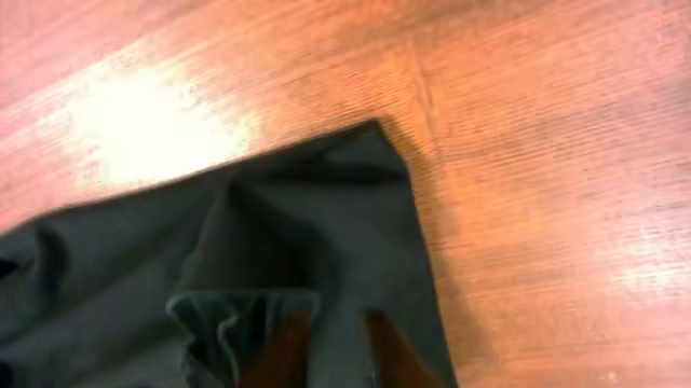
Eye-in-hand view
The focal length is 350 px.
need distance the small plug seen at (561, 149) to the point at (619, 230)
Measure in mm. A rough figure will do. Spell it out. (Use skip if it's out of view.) skip
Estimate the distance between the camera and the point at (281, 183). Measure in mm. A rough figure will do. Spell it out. one hundred seventy millimetres
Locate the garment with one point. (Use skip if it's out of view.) (302, 225)
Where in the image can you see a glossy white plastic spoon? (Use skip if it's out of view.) skip
